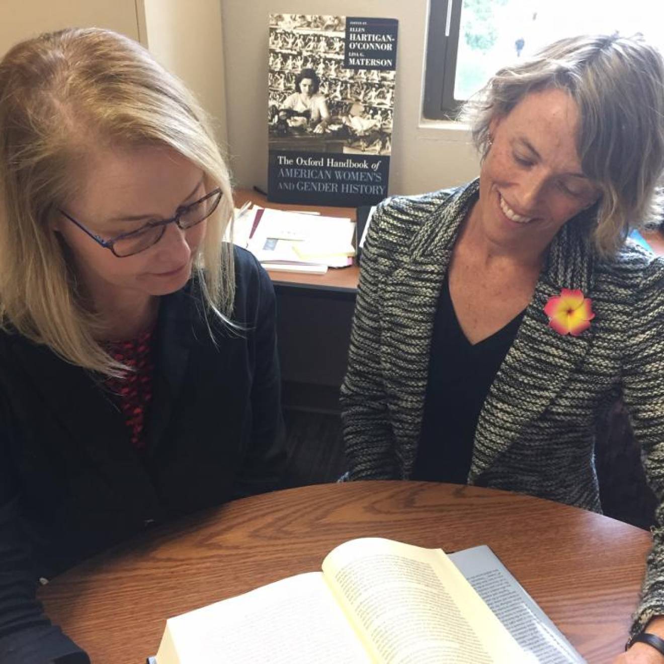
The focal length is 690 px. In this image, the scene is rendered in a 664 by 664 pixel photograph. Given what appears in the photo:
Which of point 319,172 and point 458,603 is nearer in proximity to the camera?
point 458,603

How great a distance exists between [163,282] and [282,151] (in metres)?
1.14

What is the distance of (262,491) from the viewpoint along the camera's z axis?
125 cm

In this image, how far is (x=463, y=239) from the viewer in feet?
3.99

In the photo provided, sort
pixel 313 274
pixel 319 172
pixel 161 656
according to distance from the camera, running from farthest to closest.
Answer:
pixel 319 172, pixel 313 274, pixel 161 656

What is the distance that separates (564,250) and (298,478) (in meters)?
1.25

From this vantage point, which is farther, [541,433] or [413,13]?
[413,13]

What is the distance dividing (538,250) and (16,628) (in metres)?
0.93

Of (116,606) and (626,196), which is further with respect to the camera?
(626,196)

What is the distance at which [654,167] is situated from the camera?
1004mm

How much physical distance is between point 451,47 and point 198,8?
2.32ft

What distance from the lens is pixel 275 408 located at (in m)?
1.24

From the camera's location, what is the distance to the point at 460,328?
119cm

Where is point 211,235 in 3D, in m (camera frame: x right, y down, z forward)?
(-0.17, -0.14, 0.99)

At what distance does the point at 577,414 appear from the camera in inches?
44.2

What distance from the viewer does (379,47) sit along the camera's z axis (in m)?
1.86

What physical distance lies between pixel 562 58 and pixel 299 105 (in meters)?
1.03

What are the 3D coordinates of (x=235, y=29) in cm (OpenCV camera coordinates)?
(-27, -85, 194)

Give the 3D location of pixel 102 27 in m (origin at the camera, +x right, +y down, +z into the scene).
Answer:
(-0.50, -0.66, 1.50)

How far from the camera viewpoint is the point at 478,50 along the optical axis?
1.98 metres

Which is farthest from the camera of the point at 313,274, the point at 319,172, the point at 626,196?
the point at 319,172

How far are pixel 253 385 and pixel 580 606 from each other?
61 cm

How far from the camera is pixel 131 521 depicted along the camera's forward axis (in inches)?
41.6
